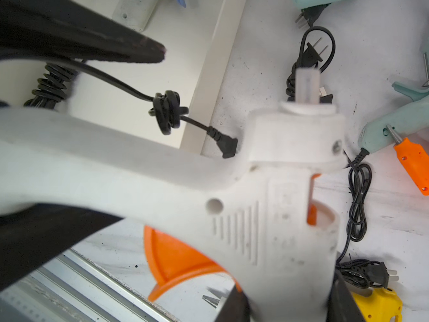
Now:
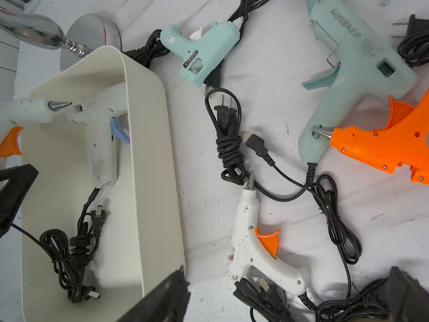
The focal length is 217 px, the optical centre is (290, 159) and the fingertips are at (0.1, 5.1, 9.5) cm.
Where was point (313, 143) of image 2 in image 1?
[380, 137]
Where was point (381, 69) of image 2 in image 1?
out of view
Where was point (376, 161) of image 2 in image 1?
[422, 181]
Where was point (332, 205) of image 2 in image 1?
[364, 193]
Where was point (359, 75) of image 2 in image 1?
out of view
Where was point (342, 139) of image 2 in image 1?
[409, 150]
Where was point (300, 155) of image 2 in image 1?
[360, 138]
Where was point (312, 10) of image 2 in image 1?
out of view
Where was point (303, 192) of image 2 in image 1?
[344, 168]
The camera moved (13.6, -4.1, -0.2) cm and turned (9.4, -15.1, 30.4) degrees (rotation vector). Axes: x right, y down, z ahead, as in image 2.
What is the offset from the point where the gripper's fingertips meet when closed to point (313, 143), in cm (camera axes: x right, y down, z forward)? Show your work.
Match in image 1: (380, 137)
Lens distortion: small
Without the rotation = (380, 137) rotated by (-9.4, 15.1, -30.4) degrees = (433, 107)
Shift in x = 433 − 313 = 120 px
Pixels from centre = 433 − 290 = 143 px
Depth = (focal length × move right − pixels from centre × move ahead) / shift = (217 × 13.6 − 143 × (-0.2)) / 120 = (2951.2 − (-28.6)) / 120 = 2979.8 / 120 = 24.8 cm
Right of the camera = (x − centre x) × depth / focal length = (313 − 290) × 24.8 / 217 = 2.6 cm
Down from the camera = (y − centre y) × depth / focal length = (143 − 159) × 24.8 / 217 = -1.8 cm
Offset = (right, down, depth) − fingertips = (2.6, -1.8, 24.8) − (0.1, 5.1, 9.5) = (2.5, -6.9, 15.3) cm
Is that point where the fingertips would close? no
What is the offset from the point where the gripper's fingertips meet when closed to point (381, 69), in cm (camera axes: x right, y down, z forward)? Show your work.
Match in image 1: out of view, so can't triangulate
Depth ≈ 23.3 cm
Right of the camera ≈ 9.8 cm
Down from the camera ≈ -9.0 cm
Offset = (right, down, depth) − fingertips = (9.8, -9.0, 23.3) − (0.1, 5.1, 9.5) = (9.7, -14.1, 13.8) cm
Is that point where the fingertips would close? no
